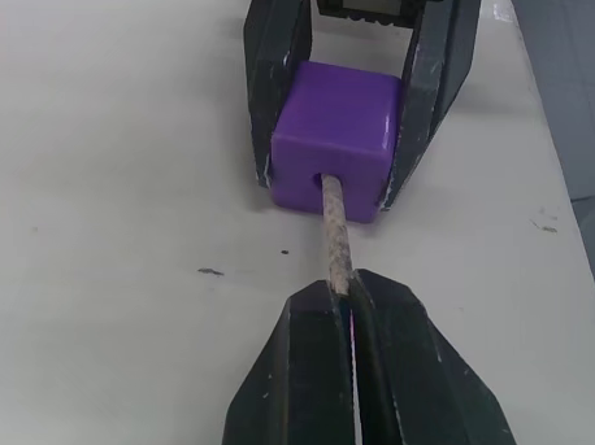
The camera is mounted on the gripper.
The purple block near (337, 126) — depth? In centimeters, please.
12.5 centimeters
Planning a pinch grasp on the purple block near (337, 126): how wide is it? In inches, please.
1.1 inches
